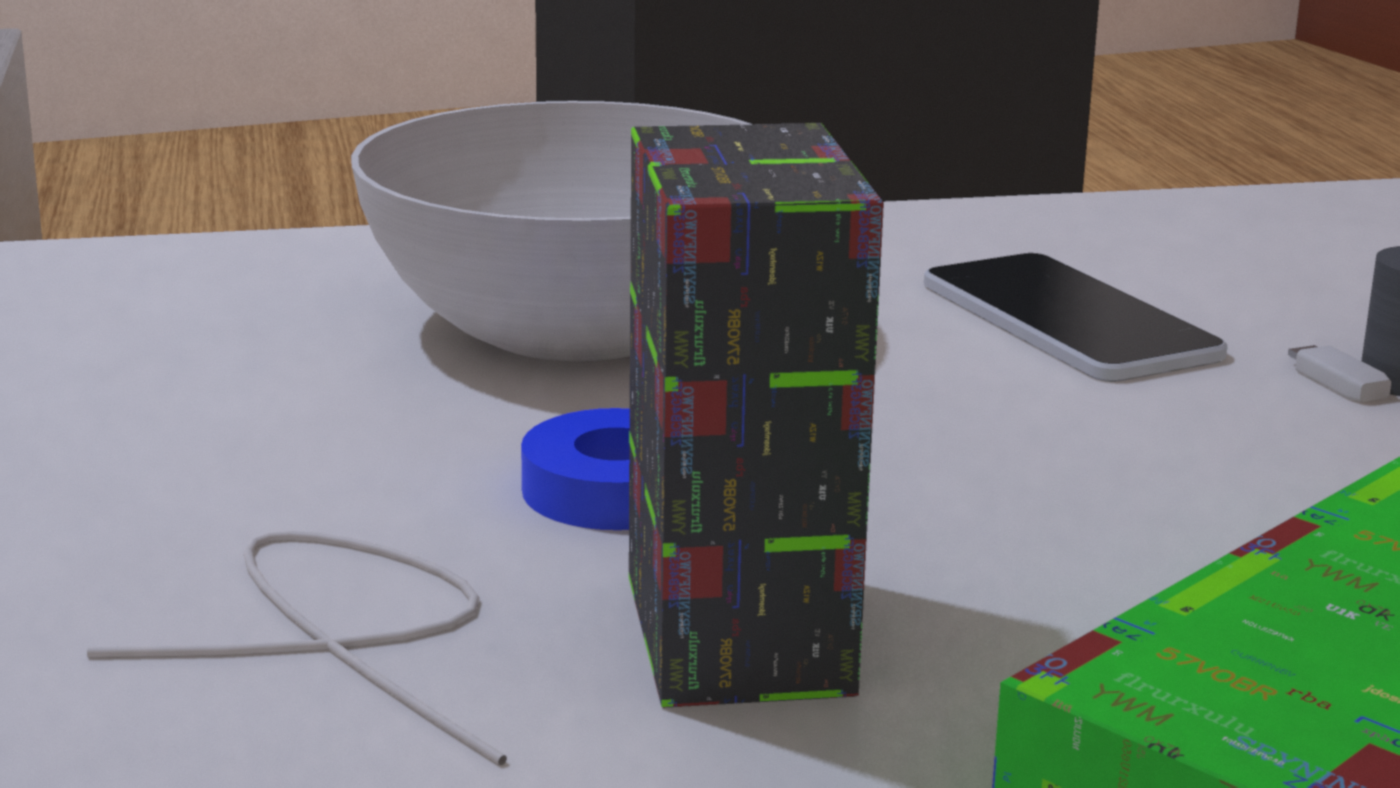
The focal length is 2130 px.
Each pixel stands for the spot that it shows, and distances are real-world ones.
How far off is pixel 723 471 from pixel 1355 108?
3988 millimetres

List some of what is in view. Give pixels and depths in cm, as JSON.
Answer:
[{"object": "phone", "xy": [1075, 317], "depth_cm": 97.2}, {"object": "bowl", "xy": [511, 258], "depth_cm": 86.2}]

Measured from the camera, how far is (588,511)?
77.0cm

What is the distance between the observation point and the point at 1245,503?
0.80 metres

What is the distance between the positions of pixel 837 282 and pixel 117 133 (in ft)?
11.71

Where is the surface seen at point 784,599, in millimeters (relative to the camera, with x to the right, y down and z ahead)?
(26, 62, 645)

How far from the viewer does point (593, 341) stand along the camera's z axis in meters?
0.90

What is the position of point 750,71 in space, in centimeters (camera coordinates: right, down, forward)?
(4.5, -28.7, 189.7)

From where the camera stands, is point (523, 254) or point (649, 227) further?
point (523, 254)

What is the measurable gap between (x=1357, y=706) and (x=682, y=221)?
0.22 meters

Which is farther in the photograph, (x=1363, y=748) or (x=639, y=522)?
(x=639, y=522)

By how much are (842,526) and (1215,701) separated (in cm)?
13.1

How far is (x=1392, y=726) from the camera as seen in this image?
54.4 centimetres

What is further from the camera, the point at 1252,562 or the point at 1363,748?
the point at 1252,562

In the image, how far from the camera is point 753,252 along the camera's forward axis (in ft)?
1.98

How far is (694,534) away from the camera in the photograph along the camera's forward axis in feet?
2.08

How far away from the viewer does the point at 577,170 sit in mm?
1035

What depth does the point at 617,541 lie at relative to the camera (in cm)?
76.3
